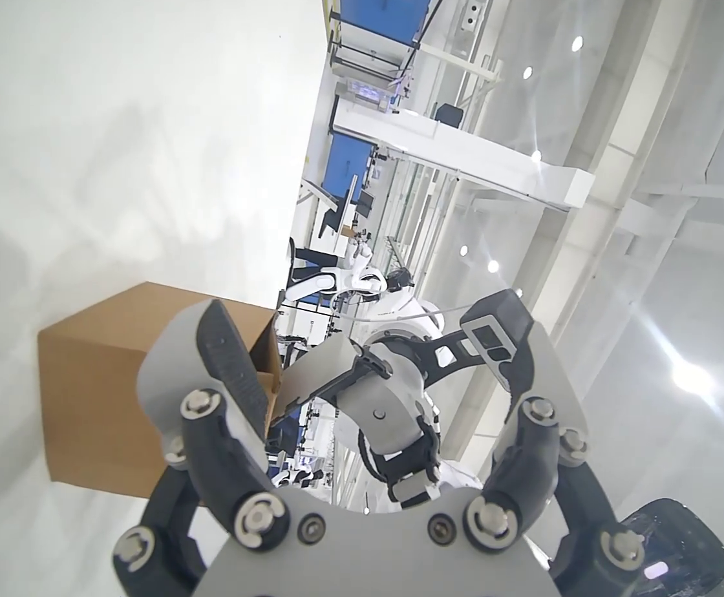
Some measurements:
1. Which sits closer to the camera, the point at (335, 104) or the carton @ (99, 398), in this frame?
The carton @ (99, 398) is in front.
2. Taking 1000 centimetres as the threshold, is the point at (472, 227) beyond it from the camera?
Nope.
